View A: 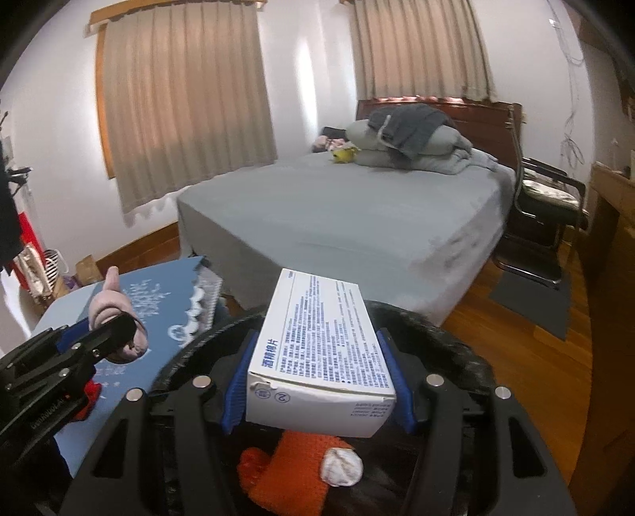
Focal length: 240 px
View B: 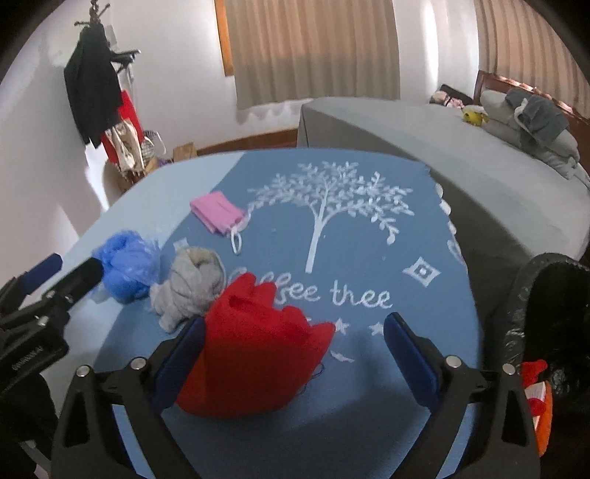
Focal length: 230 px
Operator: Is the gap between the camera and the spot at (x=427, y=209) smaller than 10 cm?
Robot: no
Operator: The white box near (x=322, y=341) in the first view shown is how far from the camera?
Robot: about 10.1 cm
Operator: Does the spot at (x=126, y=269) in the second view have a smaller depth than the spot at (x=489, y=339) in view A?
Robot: yes
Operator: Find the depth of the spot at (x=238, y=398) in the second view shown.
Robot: about 9.3 cm
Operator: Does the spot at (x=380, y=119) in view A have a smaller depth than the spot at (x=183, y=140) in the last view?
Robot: yes
